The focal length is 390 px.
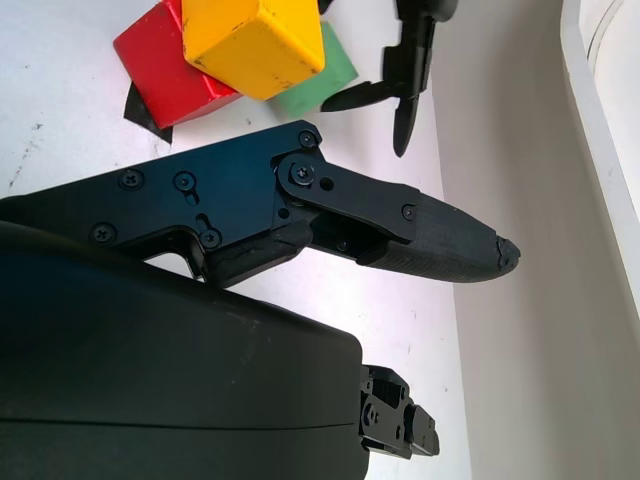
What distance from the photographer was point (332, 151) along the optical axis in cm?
38.2

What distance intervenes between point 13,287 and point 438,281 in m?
0.544

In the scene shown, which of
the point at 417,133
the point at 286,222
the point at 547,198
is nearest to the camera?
the point at 286,222

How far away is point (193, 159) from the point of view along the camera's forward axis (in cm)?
8.2

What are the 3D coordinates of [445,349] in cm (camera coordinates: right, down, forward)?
(15.8, 14.6, 52.8)

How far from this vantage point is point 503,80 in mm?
847

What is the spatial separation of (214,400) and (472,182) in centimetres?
82.7

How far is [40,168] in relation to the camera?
0.169m

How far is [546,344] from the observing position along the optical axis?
66.1cm

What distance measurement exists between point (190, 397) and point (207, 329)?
0.011 metres

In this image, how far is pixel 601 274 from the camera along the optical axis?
641 mm

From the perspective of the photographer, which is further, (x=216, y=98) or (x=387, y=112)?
(x=387, y=112)

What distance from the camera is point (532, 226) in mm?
736

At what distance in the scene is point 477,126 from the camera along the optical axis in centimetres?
84.2

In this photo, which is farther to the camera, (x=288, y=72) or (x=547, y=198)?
(x=547, y=198)

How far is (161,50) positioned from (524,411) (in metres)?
0.726

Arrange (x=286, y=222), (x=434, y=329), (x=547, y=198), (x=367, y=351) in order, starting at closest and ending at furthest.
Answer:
1. (x=286, y=222)
2. (x=367, y=351)
3. (x=434, y=329)
4. (x=547, y=198)

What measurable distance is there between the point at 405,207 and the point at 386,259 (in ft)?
0.045

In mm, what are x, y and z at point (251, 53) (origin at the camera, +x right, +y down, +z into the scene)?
(-34, -84, 176)

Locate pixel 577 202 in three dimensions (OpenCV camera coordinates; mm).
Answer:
(449, -69, 702)

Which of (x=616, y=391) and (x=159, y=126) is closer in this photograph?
(x=159, y=126)

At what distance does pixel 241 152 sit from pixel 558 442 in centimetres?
72.9

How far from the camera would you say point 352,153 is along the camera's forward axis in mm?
417
